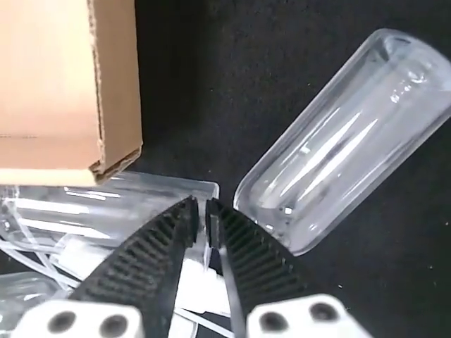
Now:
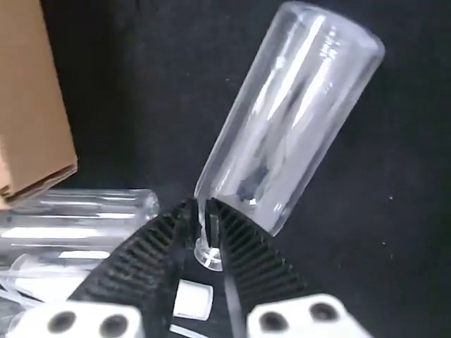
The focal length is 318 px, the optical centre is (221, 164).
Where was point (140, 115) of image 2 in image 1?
[214, 107]
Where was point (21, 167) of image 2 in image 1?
[110, 146]
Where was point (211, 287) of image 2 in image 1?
hidden
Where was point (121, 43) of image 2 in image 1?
[208, 32]
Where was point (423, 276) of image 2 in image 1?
out of view
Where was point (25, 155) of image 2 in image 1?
[113, 134]
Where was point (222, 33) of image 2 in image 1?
[313, 37]
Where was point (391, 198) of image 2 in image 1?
[446, 224]
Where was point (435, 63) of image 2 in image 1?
out of view
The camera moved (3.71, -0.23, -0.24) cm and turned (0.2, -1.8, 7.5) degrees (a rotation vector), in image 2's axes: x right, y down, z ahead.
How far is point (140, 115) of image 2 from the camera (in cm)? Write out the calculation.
Same point in image 1: (214, 107)
Lens distortion: small
Without the rotation = (214, 107) rotated by (-0.2, 1.8, -7.5) degrees = (217, 109)
Parallax in x = 217 - 140 = 77 px
Pixels from centre = 217 - 221 = -4 px
Depth = (focal length × move right - pixels from centre × move ahead) / parallax = (318 × 3.71 - (-4) × (-0.24)) / 77 = (1179.78 - 0.96) / 77 = 1178.82 / 77 = 15.3 cm
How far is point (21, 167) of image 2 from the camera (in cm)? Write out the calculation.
Same point in image 1: (110, 146)
Lens distortion: small
Without the rotation = (110, 146) rotated by (-0.2, 1.8, -7.5) degrees = (120, 161)
Parallax in x = 120 - 21 = 99 px
Pixels from centre = 120 - 221 = -101 px
Depth = (focal length × move right - pixels from centre × move ahead) / parallax = (318 × 3.71 - (-101) × (-0.24)) / 99 = (1179.78 - 24.24) / 99 = 1155.54 / 99 = 11.7 cm
